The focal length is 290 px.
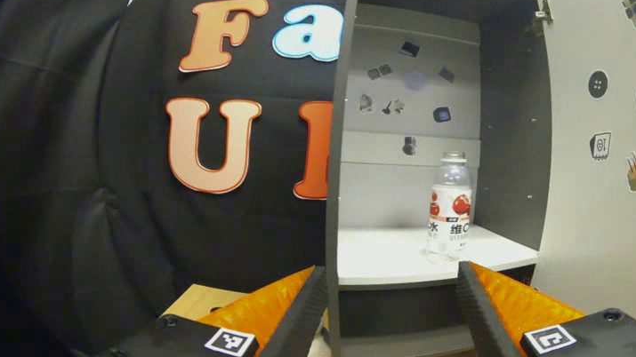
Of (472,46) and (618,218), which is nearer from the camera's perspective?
(618,218)

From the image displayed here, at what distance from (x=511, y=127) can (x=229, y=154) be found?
2.587 ft

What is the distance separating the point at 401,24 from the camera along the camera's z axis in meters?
0.63

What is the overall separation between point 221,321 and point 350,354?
425mm

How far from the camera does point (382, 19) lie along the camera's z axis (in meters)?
0.62

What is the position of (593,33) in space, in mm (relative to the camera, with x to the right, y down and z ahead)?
(361, -216, 195)

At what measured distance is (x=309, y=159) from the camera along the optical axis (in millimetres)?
865

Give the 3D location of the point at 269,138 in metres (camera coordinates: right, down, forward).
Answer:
(-0.151, -0.133, 0.863)

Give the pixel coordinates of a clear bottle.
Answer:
[449,205]

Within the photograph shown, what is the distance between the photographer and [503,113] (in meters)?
0.53

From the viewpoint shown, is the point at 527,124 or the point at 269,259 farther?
the point at 269,259

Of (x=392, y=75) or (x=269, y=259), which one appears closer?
(x=392, y=75)

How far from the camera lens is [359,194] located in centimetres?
70.0

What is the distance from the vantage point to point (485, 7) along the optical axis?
471 millimetres

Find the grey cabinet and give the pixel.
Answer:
(346, 172)

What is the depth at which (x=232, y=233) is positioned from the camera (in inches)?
35.44

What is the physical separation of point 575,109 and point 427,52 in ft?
1.54

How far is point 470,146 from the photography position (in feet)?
2.20

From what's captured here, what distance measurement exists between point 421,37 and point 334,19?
1.193ft
